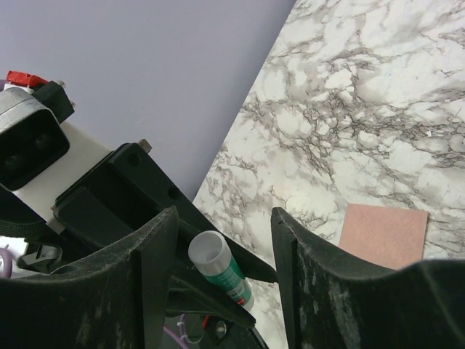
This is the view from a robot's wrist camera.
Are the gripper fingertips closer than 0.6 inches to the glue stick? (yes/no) no
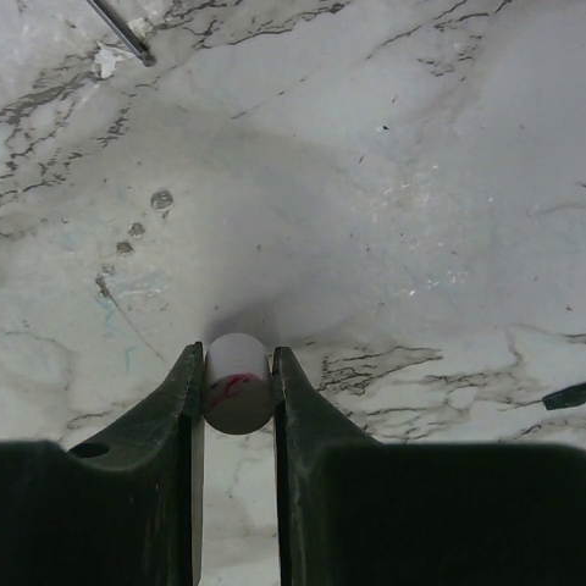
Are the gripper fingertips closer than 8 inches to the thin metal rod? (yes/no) yes
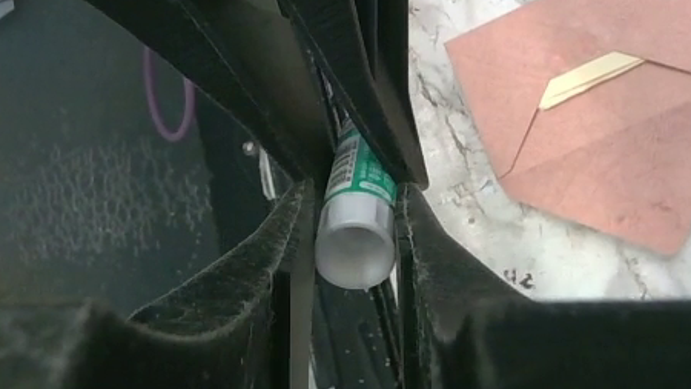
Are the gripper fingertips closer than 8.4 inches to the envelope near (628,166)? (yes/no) no
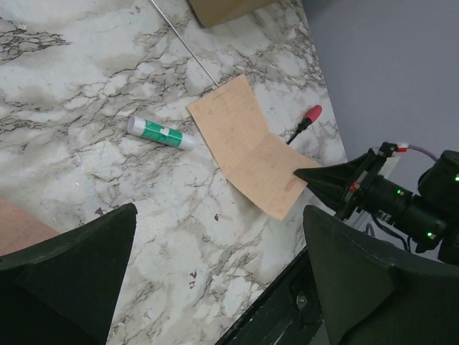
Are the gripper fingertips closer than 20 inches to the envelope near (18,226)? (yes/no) yes
